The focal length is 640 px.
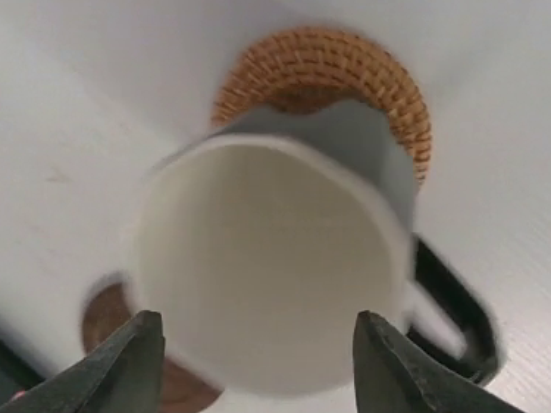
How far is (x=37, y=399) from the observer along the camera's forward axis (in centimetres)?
9.1

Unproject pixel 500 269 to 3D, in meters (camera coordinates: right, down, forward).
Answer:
(0.101, 0.029, 0.284)

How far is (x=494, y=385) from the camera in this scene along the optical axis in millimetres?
308

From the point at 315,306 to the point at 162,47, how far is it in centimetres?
15.1

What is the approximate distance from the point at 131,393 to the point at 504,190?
206mm

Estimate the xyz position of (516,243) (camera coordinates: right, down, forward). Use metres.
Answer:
(0.105, 0.016, 0.277)

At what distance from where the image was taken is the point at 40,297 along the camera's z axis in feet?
1.194

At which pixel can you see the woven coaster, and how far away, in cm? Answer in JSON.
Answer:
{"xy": [328, 68], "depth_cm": 26.6}

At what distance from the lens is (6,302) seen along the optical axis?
37.2 centimetres

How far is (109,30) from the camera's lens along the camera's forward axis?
28.8 cm

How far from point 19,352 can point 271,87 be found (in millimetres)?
239

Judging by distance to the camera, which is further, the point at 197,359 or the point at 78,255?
the point at 78,255

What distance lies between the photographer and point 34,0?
0.959 ft

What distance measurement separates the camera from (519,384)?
0.304m

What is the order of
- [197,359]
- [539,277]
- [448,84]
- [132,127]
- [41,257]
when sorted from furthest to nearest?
[41,257] → [132,127] → [539,277] → [448,84] → [197,359]

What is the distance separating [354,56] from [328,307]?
11.8 centimetres

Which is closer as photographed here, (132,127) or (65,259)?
(132,127)

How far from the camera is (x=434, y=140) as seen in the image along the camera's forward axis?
26.9cm
